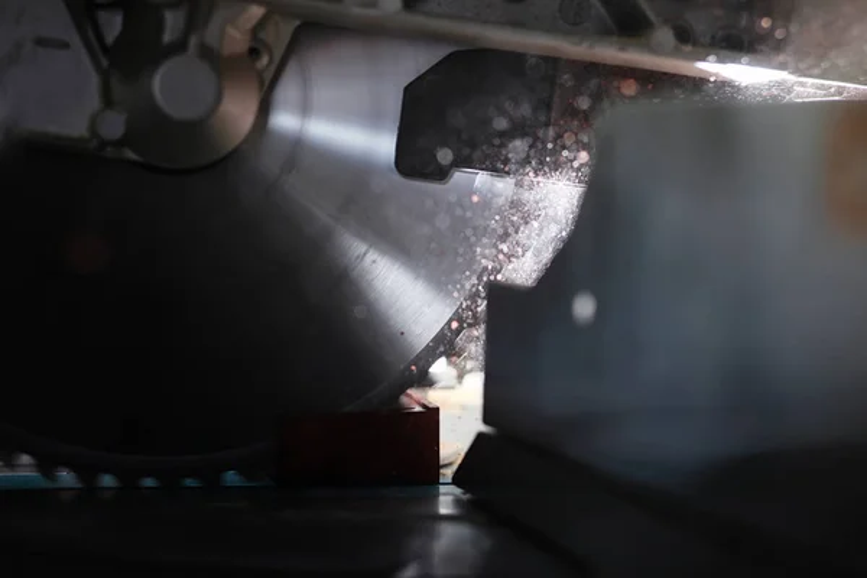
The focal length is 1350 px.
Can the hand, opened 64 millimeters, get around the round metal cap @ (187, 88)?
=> yes
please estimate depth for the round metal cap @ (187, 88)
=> Roughly 78.6 centimeters.
